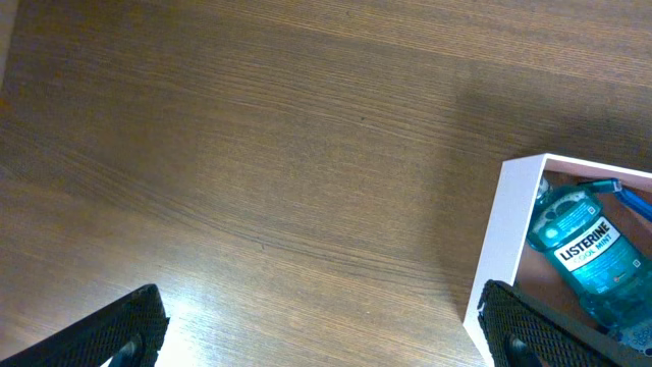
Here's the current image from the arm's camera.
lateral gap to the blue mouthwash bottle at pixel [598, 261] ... 26 centimeters right
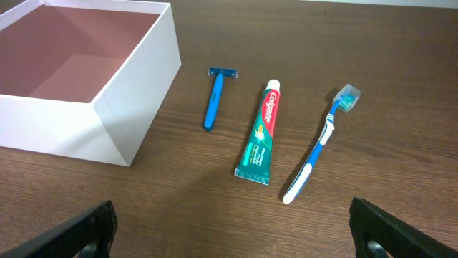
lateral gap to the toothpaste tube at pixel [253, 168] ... 3 centimeters right
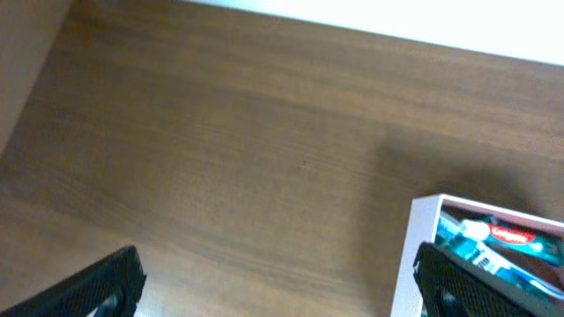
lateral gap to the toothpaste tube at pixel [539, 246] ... 31 centimeters right
